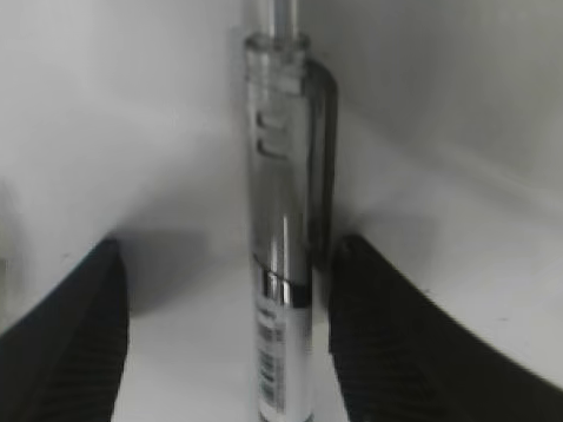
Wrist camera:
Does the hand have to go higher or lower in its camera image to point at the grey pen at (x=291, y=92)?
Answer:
up
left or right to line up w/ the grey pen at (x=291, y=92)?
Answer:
right
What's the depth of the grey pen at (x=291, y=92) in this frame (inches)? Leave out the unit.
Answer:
3.7
